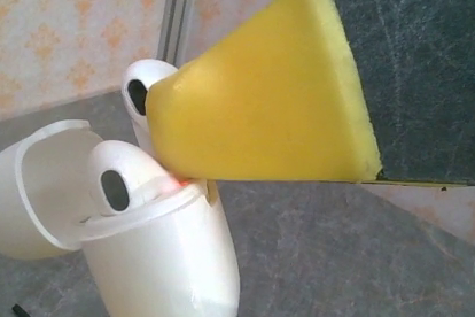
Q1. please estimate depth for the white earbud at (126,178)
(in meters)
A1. About 0.07 metres

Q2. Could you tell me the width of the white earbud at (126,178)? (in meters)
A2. About 0.01 metres

